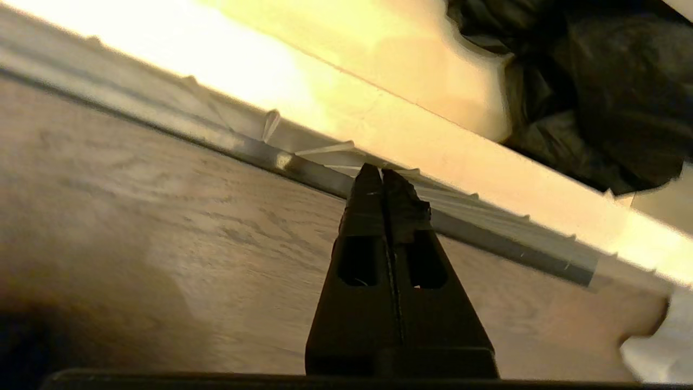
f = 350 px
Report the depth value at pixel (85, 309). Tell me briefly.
Looks like 454 millimetres.
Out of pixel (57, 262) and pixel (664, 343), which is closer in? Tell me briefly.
Pixel (57, 262) is nearer.
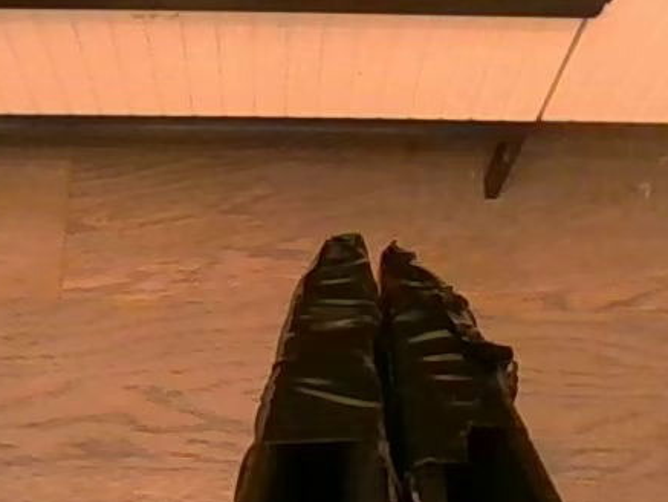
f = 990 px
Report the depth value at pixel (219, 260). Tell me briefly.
Looks like 767 millimetres.
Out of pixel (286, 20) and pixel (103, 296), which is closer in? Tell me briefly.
Pixel (286, 20) is nearer.
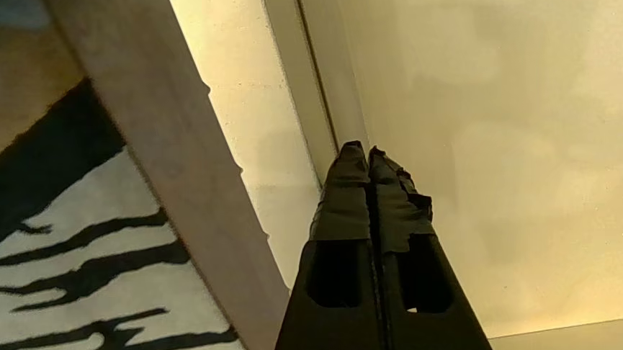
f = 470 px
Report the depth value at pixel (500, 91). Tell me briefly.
Looks like 223 millimetres.
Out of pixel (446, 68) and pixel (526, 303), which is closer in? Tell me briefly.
Pixel (446, 68) is nearer.
